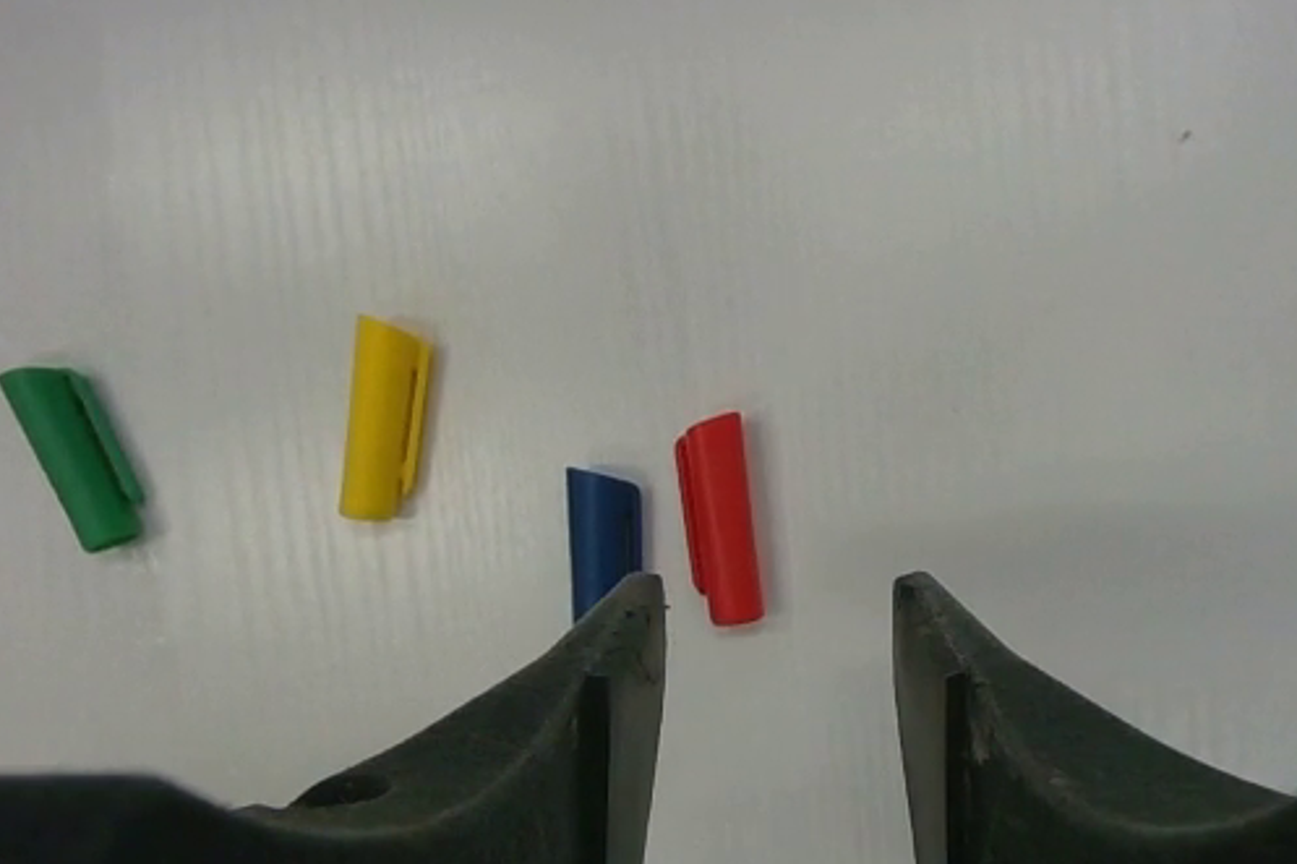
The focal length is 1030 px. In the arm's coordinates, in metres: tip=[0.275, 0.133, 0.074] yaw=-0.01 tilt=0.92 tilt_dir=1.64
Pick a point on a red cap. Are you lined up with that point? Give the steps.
Red cap: at (711, 465)
Spot straight below the gripper: (813, 570)
Error right in the picture ≈ -0.018 m
Error up in the picture ≈ 0.022 m
Picture right, in the arm's axes = (cos(yaw), sin(yaw)) = (cos(-0.01), sin(-0.01)) = (1.000, -0.010)
Picture up, in the arm's axes = (-sin(yaw), cos(yaw)) = (0.010, 1.000)
Move = error right × picture right + error up × picture up = -0.018 × (1.000, -0.010) + 0.022 × (0.010, 1.000) = (-0.018, 0.022) m
Target = tip + move = (0.275, 0.133) + (-0.018, 0.022) = (0.257, 0.155) m
Length of the move = √((-0.018)² + 0.022²) = 0.028 m
Lined up (within 0.02 m)? 0.028 ≥ 0.02, so no
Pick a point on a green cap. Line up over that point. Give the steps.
Green cap: at (63, 418)
Spot straight below the gripper: (813, 570)
Error right in the picture ≈ -0.156 m
Error up in the picture ≈ 0.033 m
Picture right, in the arm's axes = (cos(yaw), sin(yaw)) = (cos(-0.01), sin(-0.01)) = (1.000, -0.010)
Picture up, in the arm's axes = (-sin(yaw), cos(yaw)) = (0.010, 1.000)
Move = error right × picture right + error up × picture up = -0.156 × (1.000, -0.010) + 0.033 × (0.010, 1.000) = (-0.156, 0.035) m
Target = tip + move = (0.275, 0.133) + (-0.156, 0.035) = (0.119, 0.168) m
Length of the move = √((-0.156)² + 0.035²) = 0.160 m
Lined up before moving (within 0.02 m)? 0.160 ≥ 0.02, so no
